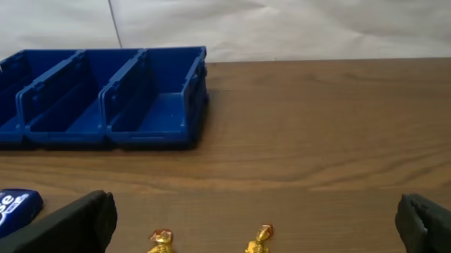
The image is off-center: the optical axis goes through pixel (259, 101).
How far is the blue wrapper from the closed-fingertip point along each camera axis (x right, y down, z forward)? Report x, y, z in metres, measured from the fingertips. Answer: (-0.226, 0.071, 0.175)
